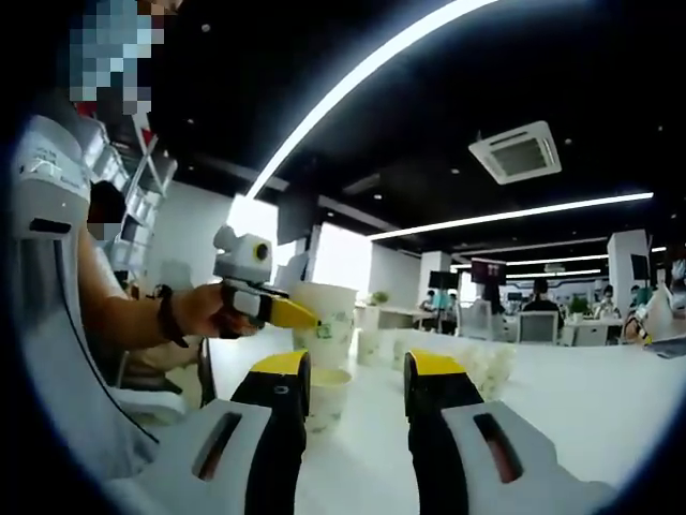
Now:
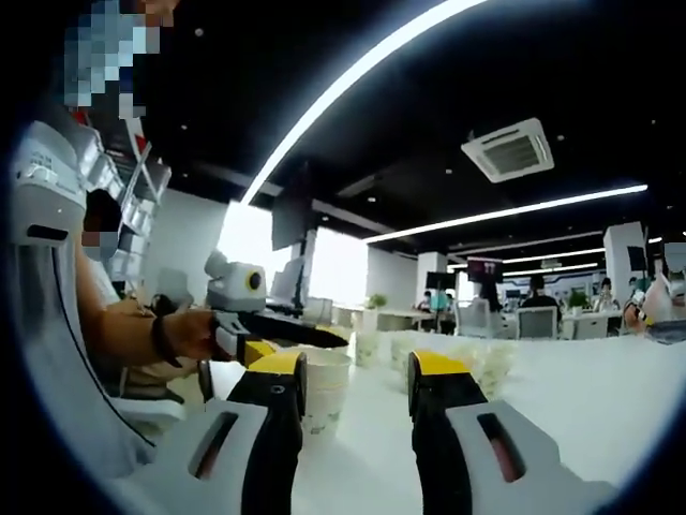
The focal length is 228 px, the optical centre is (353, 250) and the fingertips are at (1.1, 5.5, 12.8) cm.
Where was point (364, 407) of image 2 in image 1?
[367, 406]
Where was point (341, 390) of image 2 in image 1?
[343, 389]
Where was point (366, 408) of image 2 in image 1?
[368, 408]
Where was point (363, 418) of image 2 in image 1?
[366, 419]
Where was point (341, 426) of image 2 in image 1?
[343, 425]
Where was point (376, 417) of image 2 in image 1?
[378, 418]
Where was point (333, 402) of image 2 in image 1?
[336, 402]
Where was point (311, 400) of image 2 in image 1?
[314, 400]
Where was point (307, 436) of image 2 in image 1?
[310, 436]
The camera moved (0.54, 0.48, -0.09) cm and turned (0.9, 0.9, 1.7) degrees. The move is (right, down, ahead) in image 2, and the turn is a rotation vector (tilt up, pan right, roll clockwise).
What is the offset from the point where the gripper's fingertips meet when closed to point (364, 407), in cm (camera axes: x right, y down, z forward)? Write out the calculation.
In image 1: (367, 406)
Lens distortion: too large to triangulate
Depth ≈ 29.6 cm
Right of the camera ≈ 1.8 cm
Down from the camera ≈ 24.7 cm
Offset = (right, down, depth) − fingertips = (1.8, 24.7, 29.6) − (1.1, 5.5, 12.8) = (0.7, 19.2, 16.8) cm
Between the fingers? no
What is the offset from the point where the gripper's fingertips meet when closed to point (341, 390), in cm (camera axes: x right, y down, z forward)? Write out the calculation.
In image 1: (343, 389)
Lens distortion: too large to triangulate
Depth ≈ 18.8 cm
Right of the camera ≈ -1.1 cm
Down from the camera ≈ 13.4 cm
Offset = (right, down, depth) − fingertips = (-1.1, 13.4, 18.8) − (1.1, 5.5, 12.8) = (-2.2, 7.9, 6.0) cm
Between the fingers? no
